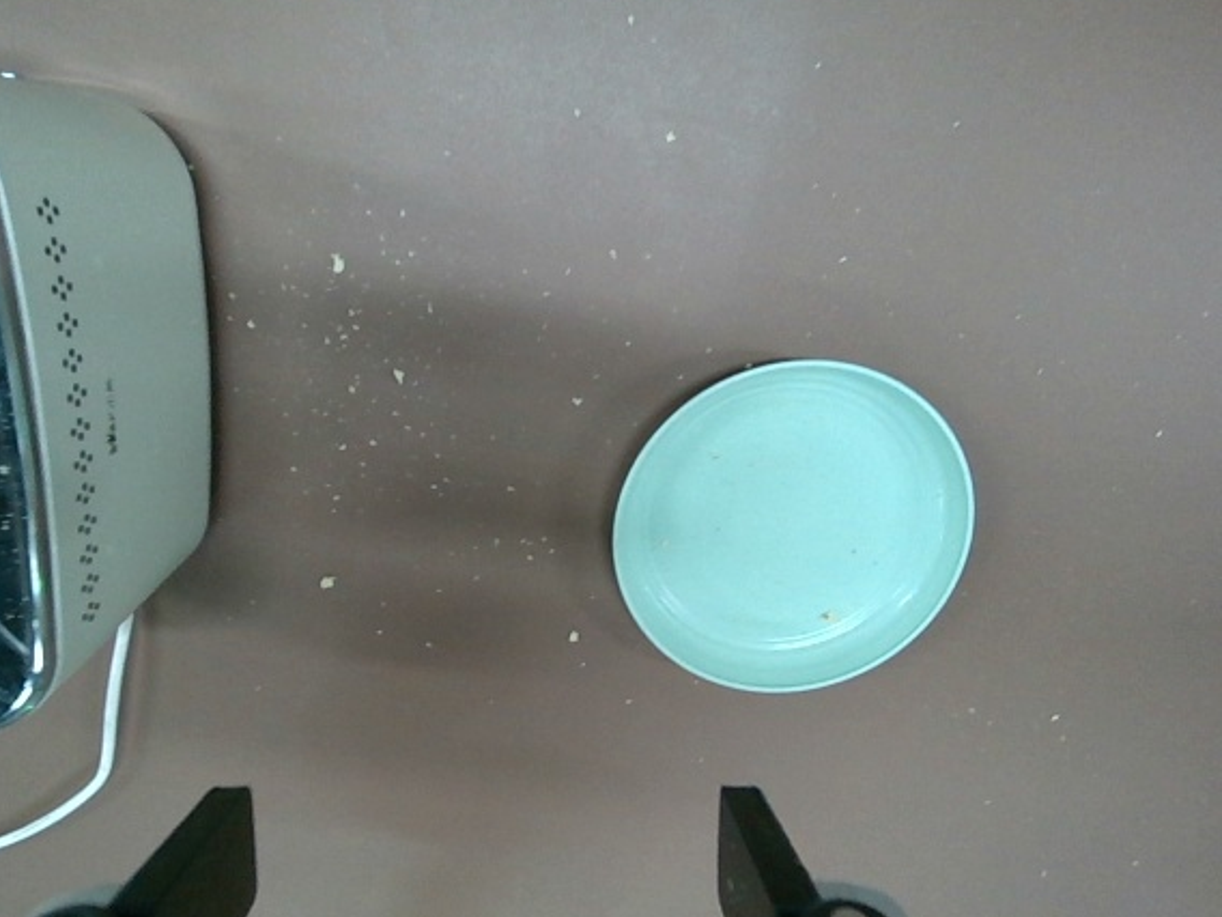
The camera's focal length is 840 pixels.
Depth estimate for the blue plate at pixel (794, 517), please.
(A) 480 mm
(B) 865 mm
(A)
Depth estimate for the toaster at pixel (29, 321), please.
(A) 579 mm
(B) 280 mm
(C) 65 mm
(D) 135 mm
(B)
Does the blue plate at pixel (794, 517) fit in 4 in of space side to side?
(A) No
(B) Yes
(A)
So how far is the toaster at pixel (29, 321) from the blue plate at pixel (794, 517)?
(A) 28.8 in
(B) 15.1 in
(B)
